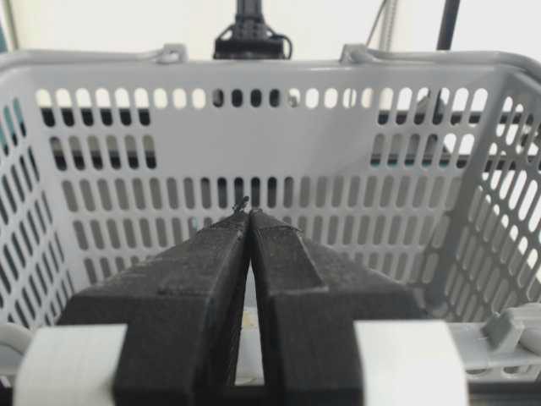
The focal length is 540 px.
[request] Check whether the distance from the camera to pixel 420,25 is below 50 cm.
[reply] no
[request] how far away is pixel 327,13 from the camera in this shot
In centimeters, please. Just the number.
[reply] 100.2
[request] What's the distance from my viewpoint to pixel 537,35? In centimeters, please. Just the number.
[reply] 106.7
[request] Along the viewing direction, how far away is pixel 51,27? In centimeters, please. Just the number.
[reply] 103.1
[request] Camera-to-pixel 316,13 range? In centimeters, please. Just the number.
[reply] 100.2
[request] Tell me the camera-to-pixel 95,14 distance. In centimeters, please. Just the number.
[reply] 101.4
